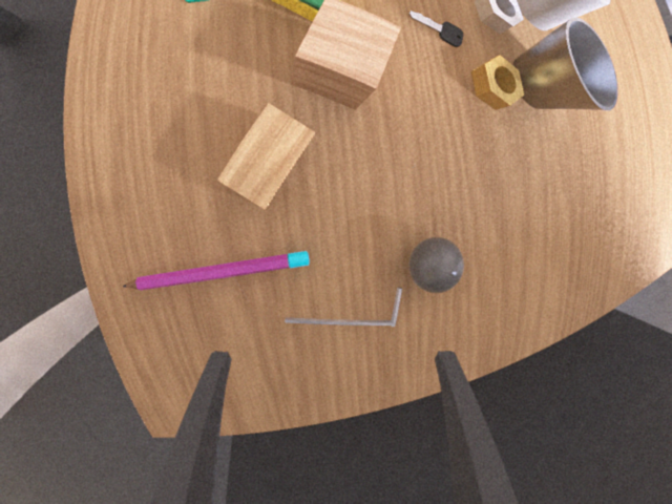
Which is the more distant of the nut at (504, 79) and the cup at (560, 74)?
Probably the nut.
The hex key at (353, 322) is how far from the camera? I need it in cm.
Its depth is about 21.7 cm.
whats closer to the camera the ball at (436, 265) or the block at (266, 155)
It looks like the block is nearer.
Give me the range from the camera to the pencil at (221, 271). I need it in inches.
7.3 in or so.
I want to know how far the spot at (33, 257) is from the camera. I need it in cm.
About 64.1 cm.
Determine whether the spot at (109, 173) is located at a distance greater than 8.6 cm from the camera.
yes
